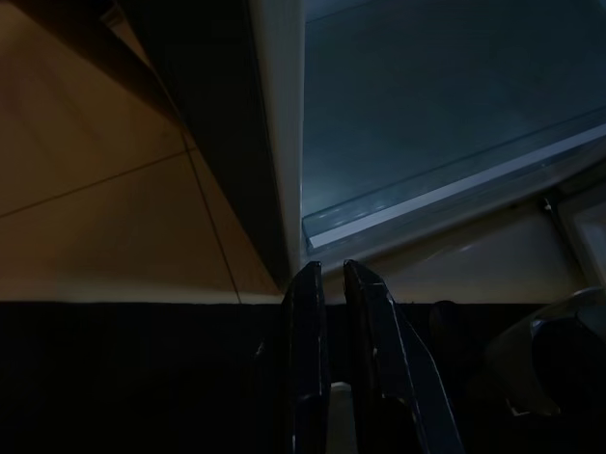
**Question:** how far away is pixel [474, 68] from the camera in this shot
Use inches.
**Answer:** 18.0 in

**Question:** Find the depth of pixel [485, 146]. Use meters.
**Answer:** 0.421 m

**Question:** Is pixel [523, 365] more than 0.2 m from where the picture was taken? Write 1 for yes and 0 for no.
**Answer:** 1

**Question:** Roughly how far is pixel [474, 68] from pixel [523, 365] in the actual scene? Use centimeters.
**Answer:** 34.1 cm

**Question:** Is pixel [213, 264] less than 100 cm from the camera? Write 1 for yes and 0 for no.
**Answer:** 1

